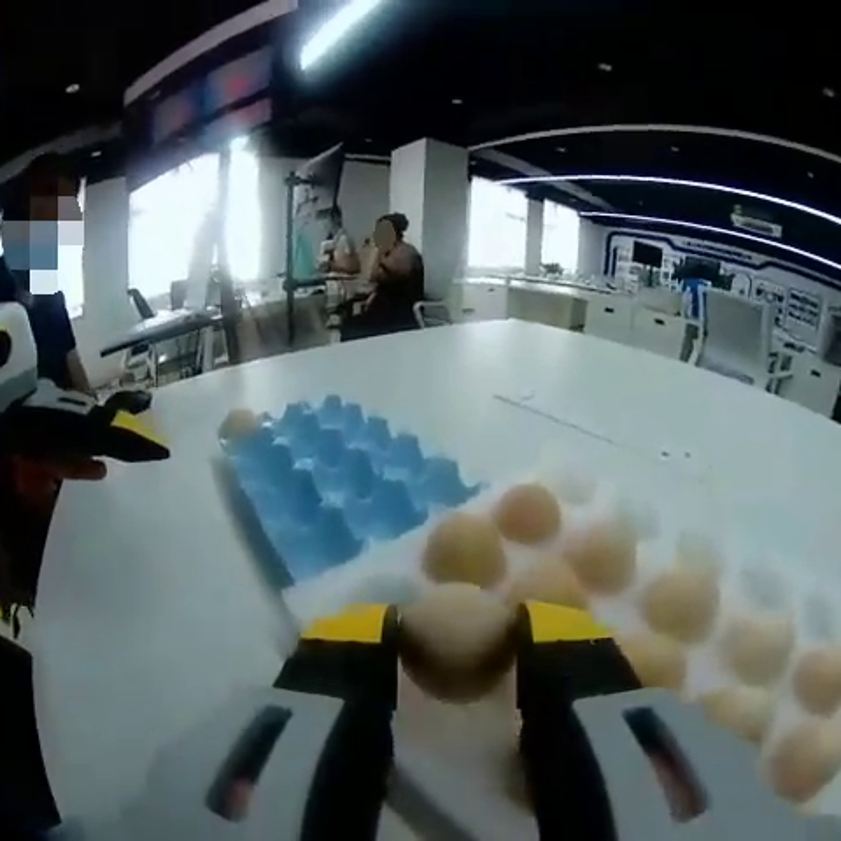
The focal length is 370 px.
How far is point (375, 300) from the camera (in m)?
2.222
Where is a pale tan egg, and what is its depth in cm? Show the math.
Position in the image: (528, 512)
Edges: (494, 514), (561, 514)
Size in the image = 561 − 494 = 67 px
True size ≈ 3.9 cm
Distance from the camera = focal length × true size ÷ size in the image = 370 × 3.9 ÷ 67 = 21.5 cm
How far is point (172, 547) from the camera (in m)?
0.205
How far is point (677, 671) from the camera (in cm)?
10.4
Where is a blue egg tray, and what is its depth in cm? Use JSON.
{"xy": [330, 482], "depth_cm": 25.2}
